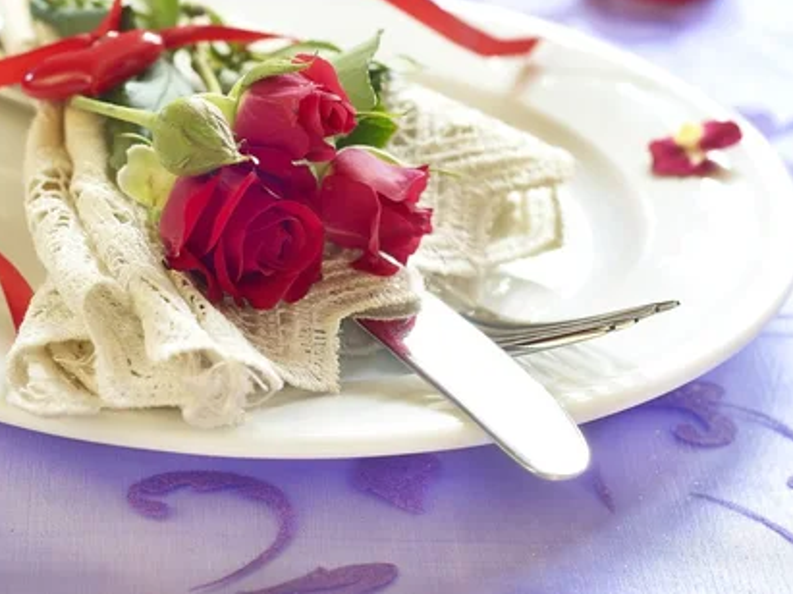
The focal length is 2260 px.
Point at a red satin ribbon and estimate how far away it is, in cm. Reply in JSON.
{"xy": [172, 39], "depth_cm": 53.7}
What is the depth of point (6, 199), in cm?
54.5
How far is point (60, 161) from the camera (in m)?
0.508
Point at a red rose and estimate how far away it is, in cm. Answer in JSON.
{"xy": [244, 236], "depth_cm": 44.8}
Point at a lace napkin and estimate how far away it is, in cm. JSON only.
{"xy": [166, 315], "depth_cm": 44.5}
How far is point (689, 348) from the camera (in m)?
0.465
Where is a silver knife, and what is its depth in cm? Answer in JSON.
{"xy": [435, 324], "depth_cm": 46.5}
